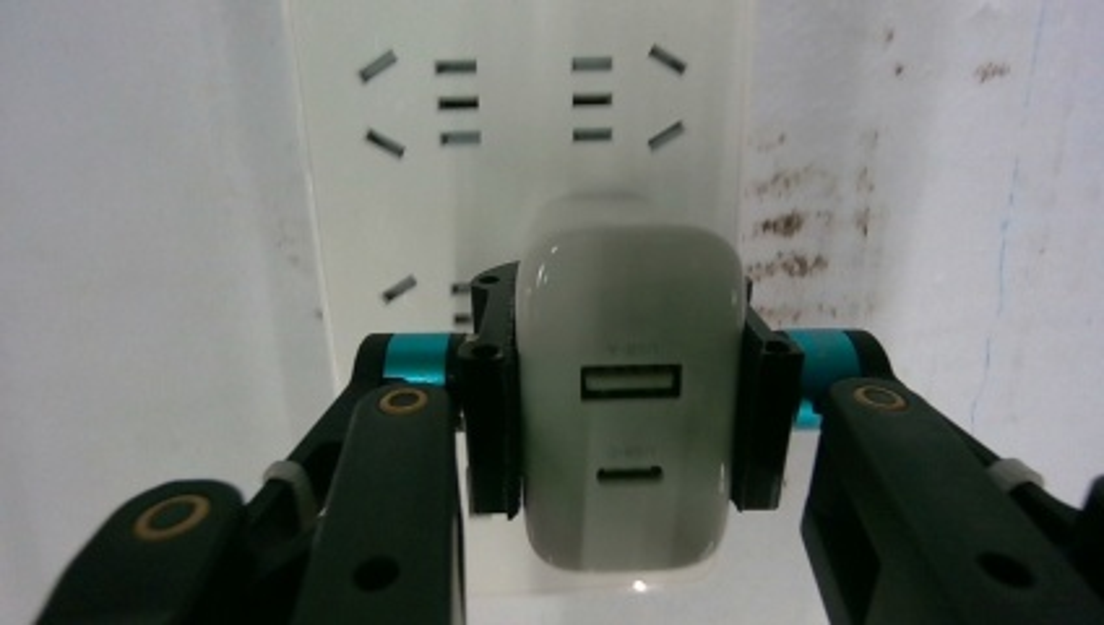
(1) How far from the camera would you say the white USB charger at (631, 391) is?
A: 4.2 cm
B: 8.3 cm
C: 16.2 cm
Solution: B: 8.3 cm
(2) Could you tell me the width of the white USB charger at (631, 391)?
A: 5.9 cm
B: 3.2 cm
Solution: B: 3.2 cm
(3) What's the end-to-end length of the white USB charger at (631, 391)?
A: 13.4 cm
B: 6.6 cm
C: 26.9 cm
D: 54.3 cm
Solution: B: 6.6 cm
